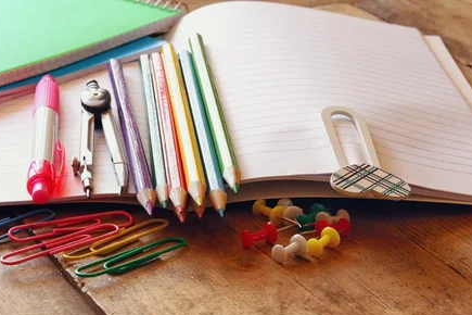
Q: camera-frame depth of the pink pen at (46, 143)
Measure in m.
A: About 0.593 metres
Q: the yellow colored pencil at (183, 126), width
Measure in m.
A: About 0.008 metres
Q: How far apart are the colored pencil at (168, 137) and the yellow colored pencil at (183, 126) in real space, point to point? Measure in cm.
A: About 1.1 centimetres
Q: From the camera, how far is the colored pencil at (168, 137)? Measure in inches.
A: About 23.2 inches
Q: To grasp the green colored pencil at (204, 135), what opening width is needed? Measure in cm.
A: About 0.6 centimetres
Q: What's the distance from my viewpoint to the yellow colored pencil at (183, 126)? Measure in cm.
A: About 59.5 centimetres
